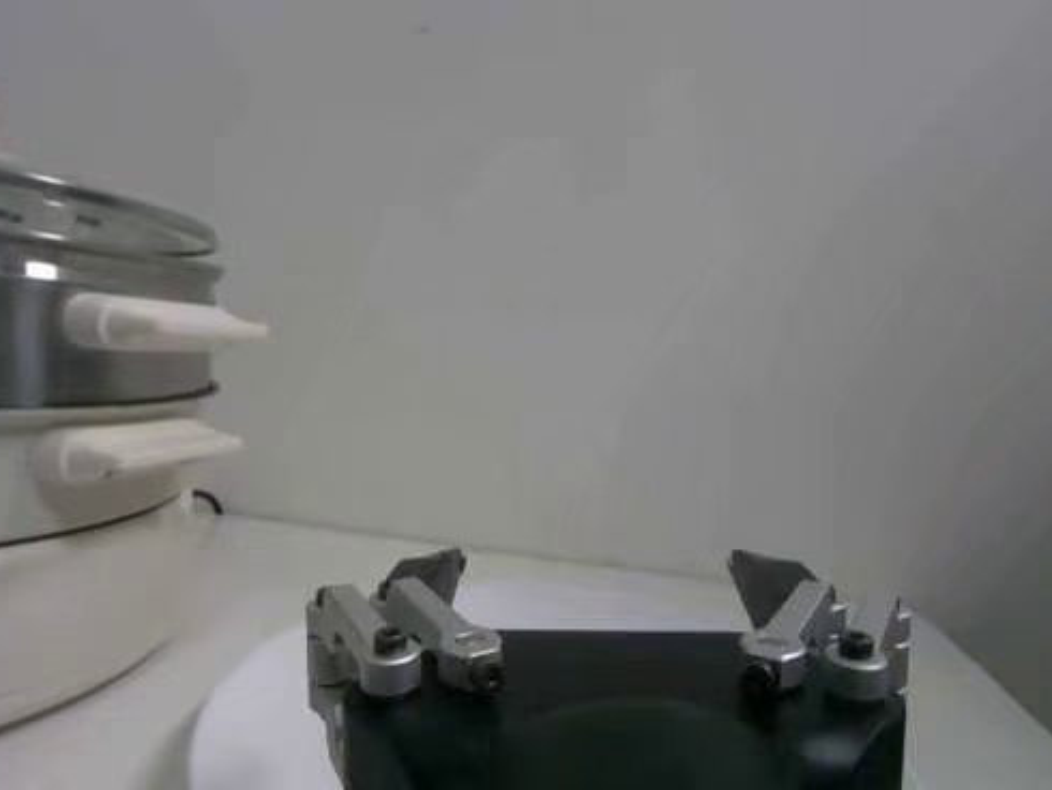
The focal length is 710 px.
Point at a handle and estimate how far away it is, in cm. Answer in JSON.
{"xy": [112, 323], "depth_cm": 29.4}
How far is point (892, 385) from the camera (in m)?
0.599
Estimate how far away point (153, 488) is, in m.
0.360
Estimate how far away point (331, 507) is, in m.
0.664
